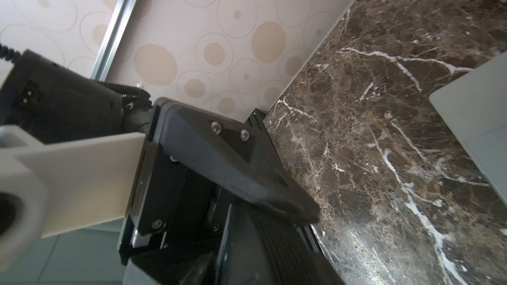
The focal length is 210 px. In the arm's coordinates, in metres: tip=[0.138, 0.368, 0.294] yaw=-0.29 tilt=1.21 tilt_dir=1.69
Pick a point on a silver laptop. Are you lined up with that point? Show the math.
Silver laptop: at (498, 105)
Going straight down, the gripper lands at: (427, 281)
Error right in the picture ~ 0.141 m
Error up in the picture ~ 0.170 m
Picture right, in the arm's axes = (cos(yaw), sin(yaw)) = (cos(-0.29), sin(-0.29)) = (0.958, -0.286)
Picture up, in the arm's axes = (-sin(yaw), cos(yaw)) = (0.286, 0.958)
Move = error right * picture right + error up * picture up = 0.141 * (0.958, -0.286) + 0.170 * (0.286, 0.958) = (0.184, 0.123) m
Target = tip + move = (0.138, 0.368) + (0.184, 0.123) = (0.322, 0.491) m
Length of the move = sqrt(0.184**2 + 0.123**2) = 0.221 m
Lined up (within 0.02 m)? 0.221 >= 0.02, so no
